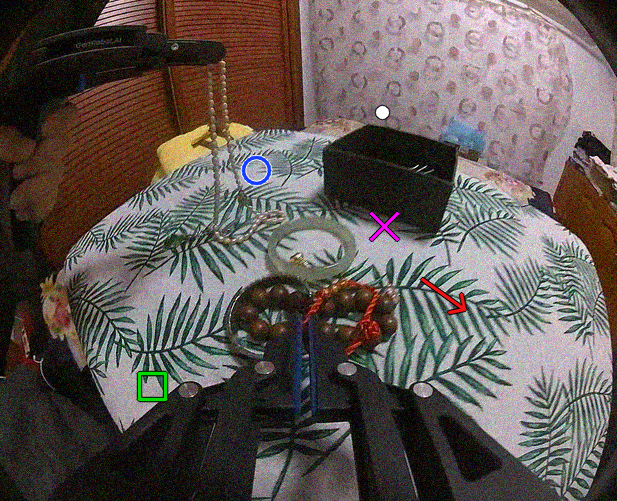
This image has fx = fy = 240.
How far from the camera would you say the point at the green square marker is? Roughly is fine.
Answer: 0.12 meters
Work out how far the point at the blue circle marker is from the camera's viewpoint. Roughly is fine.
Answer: 0.32 meters
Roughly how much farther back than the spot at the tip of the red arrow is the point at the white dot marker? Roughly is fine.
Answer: 1.67 meters
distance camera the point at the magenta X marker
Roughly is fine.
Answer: 0.22 meters
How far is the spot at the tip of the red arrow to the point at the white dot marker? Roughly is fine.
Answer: 2.16 meters
